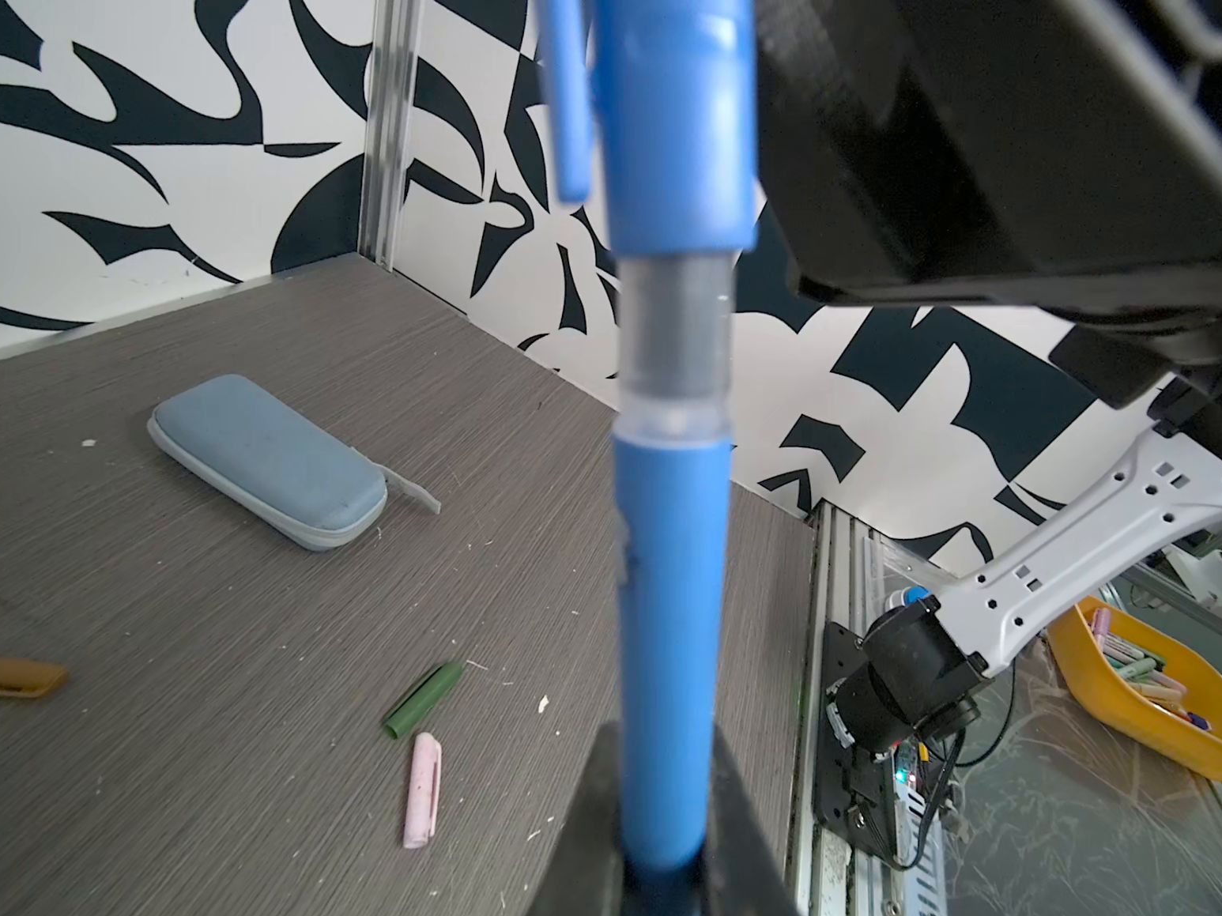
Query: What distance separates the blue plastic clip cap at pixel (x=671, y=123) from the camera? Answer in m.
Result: 0.038 m
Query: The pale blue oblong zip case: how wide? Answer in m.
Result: 0.080 m
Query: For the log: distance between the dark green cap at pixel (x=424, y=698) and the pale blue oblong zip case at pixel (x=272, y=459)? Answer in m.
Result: 0.209 m
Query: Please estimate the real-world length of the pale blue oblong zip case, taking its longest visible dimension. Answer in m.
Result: 0.180 m
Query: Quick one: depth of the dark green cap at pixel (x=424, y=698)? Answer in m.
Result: 0.357 m
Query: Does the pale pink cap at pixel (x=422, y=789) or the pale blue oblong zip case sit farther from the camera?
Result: The pale blue oblong zip case
